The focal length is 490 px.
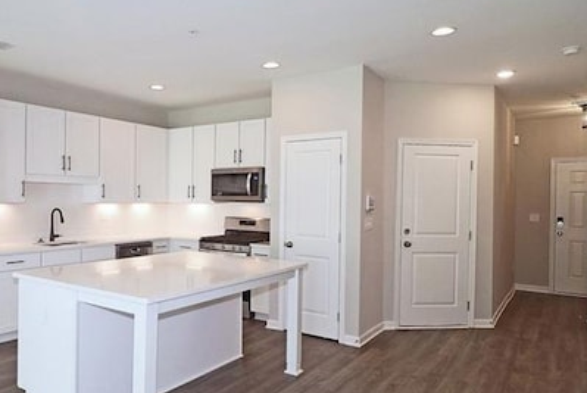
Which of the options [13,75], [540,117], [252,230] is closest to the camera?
[13,75]

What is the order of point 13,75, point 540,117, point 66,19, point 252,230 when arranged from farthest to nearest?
point 540,117
point 252,230
point 13,75
point 66,19

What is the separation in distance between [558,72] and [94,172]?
476 centimetres

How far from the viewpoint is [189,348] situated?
3483 mm

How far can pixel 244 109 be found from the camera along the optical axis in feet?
20.2

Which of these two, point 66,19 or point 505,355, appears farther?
point 505,355

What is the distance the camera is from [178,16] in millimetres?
3330

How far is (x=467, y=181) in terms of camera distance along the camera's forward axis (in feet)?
17.8

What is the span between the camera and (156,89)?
538 centimetres

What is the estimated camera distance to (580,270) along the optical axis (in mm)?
7440

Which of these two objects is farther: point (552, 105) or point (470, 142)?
point (552, 105)

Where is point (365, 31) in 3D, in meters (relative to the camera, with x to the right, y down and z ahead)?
(0.50, -1.19, 3.74)

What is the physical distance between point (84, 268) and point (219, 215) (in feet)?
10.4

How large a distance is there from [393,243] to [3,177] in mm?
3903

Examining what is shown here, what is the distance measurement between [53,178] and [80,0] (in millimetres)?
2347

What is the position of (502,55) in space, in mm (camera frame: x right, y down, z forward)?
(1708, -1161, 4413)

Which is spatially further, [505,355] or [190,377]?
[505,355]

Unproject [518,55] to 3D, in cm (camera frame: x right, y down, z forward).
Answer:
(184, -116, 443)

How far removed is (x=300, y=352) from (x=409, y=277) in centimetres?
180

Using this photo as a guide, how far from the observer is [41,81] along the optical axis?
4.97 m

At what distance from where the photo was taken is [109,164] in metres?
5.42

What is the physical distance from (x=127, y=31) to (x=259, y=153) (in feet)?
7.36

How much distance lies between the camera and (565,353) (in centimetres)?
460
